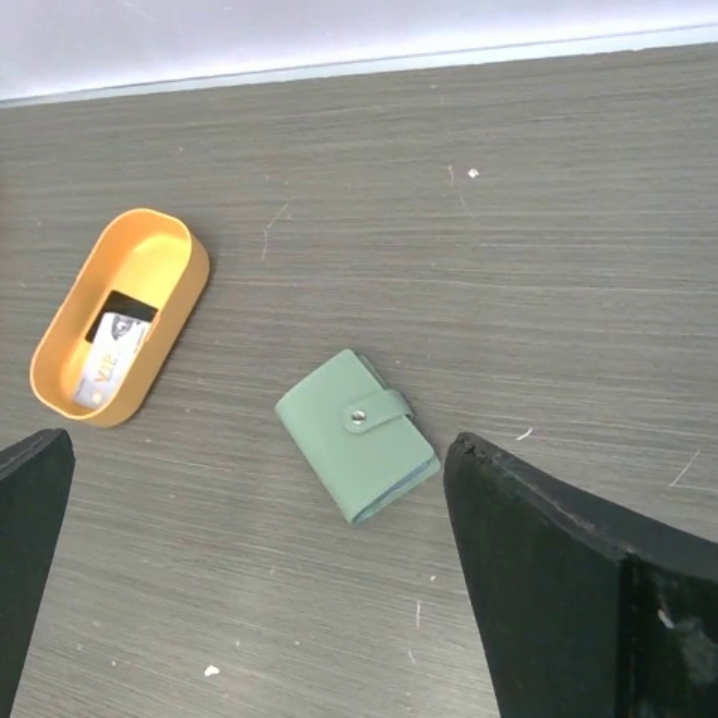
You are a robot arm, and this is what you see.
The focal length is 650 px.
Query: How far to the side of the end effector does the white card located at (121, 329) lie, in centimetres? Number only. Use signs: + is right.
Result: -12.4
Query: Please say whether the card holder located at (346, 415) lies to the right of the robot's hand.
Result: Yes
Query: If the hand keeps moving straight where it points, how far until the fingertips are level with the card holder located at (346, 415), in centimetres? Number only.
Result: 18.5
